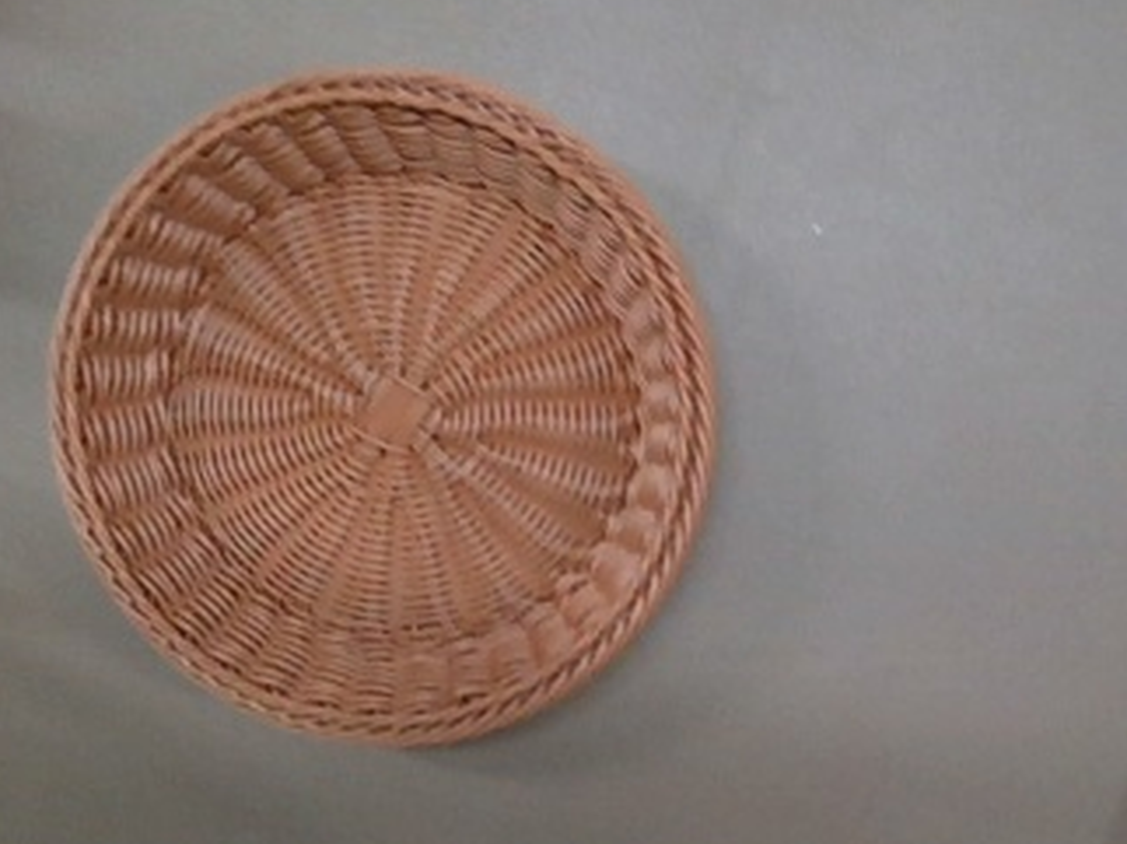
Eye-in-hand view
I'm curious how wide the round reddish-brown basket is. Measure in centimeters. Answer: around 28.9 centimeters
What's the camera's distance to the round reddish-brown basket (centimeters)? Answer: around 63.1 centimeters
